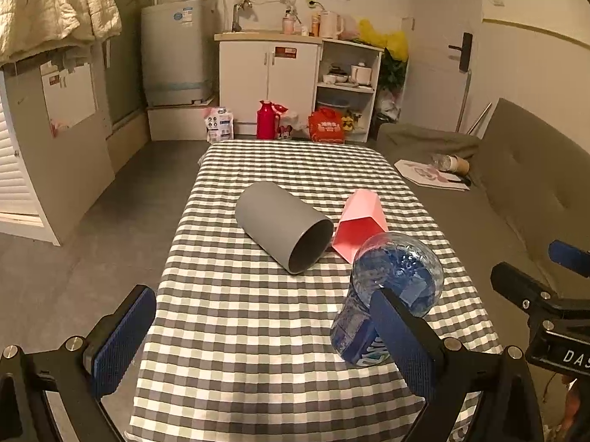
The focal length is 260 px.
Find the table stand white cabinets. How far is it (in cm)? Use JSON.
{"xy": [268, 76], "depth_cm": 170.6}
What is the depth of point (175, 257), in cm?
29.8
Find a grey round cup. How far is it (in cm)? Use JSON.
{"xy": [283, 226], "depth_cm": 26.2}
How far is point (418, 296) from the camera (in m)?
0.138
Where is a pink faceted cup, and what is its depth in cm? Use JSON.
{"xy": [360, 224], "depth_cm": 28.5}
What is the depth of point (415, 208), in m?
0.396
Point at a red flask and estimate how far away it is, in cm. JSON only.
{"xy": [266, 119], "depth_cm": 155.7}
